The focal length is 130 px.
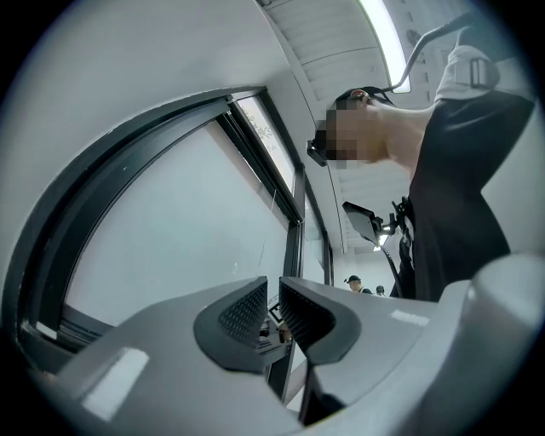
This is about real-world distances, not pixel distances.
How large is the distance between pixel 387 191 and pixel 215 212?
2.143 meters

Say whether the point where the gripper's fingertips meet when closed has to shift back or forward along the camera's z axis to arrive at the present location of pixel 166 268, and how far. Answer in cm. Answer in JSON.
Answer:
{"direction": "forward", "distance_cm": 13.7}

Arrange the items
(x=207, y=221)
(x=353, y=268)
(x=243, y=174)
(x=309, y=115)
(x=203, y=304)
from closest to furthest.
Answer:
(x=203, y=304), (x=207, y=221), (x=243, y=174), (x=309, y=115), (x=353, y=268)

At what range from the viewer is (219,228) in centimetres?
40.1

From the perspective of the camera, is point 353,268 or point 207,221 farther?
point 353,268

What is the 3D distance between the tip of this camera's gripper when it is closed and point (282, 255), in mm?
642

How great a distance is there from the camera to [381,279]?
6.268ft

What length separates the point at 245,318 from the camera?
75 millimetres

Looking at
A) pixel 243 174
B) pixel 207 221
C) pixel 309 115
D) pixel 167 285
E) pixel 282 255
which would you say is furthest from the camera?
pixel 309 115

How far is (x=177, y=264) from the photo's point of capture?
272 millimetres

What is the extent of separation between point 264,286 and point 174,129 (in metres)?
0.388

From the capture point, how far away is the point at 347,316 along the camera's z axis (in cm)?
4.9

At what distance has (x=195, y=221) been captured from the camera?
0.334 metres

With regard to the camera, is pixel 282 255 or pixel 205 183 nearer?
pixel 205 183

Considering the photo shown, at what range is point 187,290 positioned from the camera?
28.0cm

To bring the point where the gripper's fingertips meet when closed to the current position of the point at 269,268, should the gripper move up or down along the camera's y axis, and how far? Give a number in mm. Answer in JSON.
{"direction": "down", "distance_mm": 195}

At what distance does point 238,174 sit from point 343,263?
277.8 centimetres

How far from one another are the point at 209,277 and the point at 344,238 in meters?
2.607

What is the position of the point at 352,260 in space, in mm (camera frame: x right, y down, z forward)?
(1673, 902, 2416)

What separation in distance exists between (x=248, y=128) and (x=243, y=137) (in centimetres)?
4.3

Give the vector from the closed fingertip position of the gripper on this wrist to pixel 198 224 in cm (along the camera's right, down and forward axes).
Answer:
(-22.4, -3.4, 23.2)

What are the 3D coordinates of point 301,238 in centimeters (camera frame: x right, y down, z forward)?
(17.9, 13.2, 82.0)

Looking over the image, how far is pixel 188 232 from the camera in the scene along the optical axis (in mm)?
313

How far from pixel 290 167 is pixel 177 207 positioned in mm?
1218

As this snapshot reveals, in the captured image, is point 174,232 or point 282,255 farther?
point 282,255

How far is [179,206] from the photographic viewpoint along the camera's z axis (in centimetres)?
29.8

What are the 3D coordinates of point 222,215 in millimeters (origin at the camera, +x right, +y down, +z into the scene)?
(-173, -10, 421)
